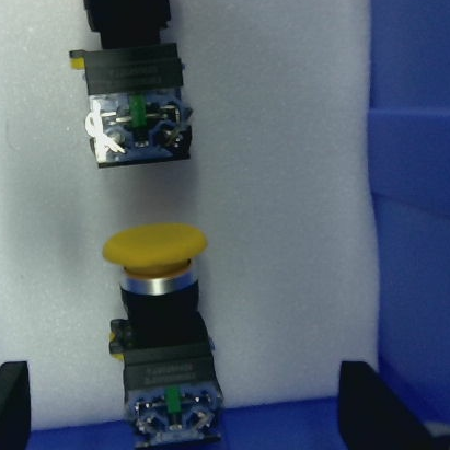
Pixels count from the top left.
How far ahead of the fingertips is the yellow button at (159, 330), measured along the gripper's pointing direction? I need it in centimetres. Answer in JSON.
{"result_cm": 2.3}
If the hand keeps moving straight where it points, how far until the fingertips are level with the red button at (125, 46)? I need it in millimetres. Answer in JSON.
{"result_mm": 20}
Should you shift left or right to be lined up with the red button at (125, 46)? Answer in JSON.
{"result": "left"}
